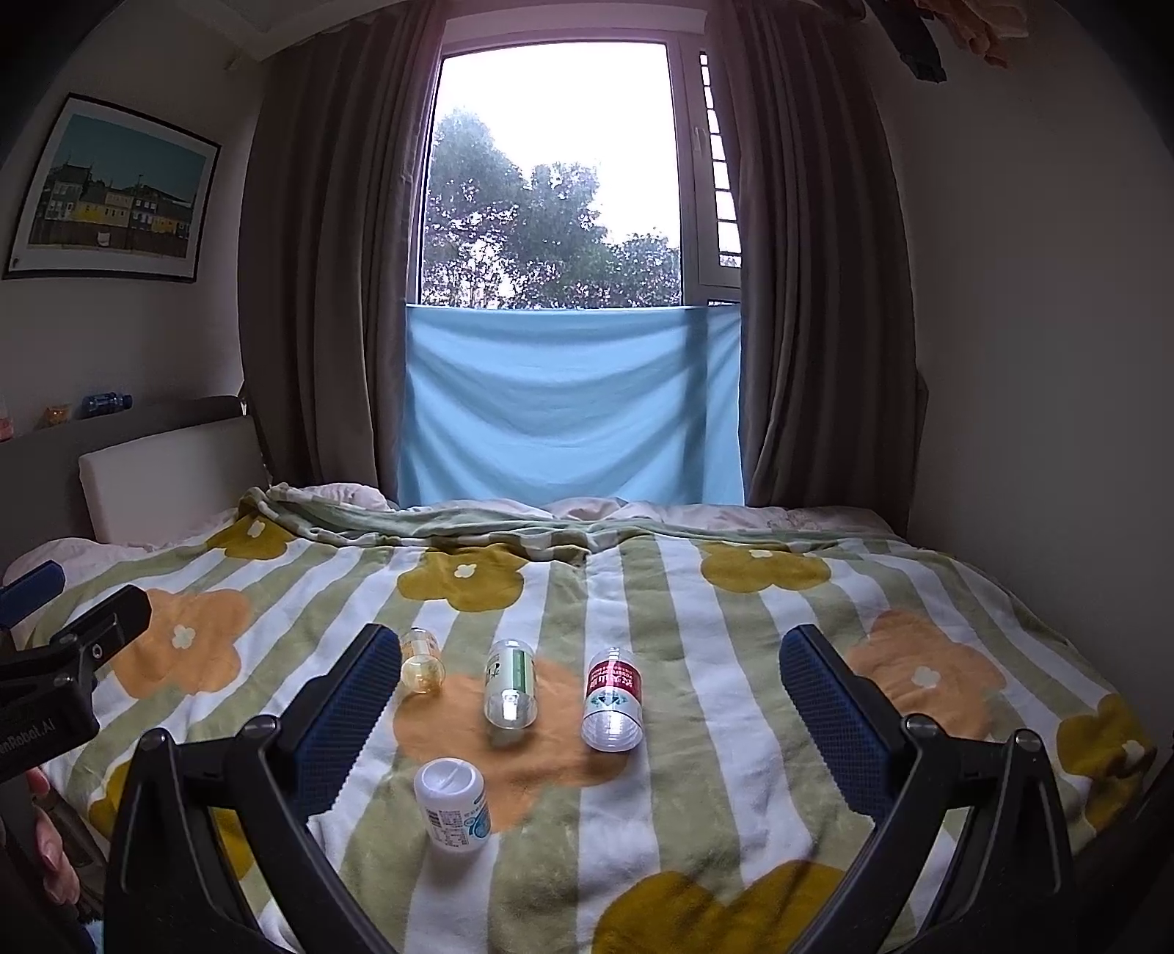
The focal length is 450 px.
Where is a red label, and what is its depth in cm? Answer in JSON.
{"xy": [617, 674], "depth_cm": 46.1}
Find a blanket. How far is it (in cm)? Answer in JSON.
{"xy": [711, 836], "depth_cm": 30.1}
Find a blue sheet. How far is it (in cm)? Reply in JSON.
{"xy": [536, 409], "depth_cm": 131.9}
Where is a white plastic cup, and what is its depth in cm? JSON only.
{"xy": [450, 787], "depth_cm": 29.3}
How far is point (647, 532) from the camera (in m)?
0.896
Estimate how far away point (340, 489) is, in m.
0.983
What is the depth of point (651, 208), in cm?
123.1
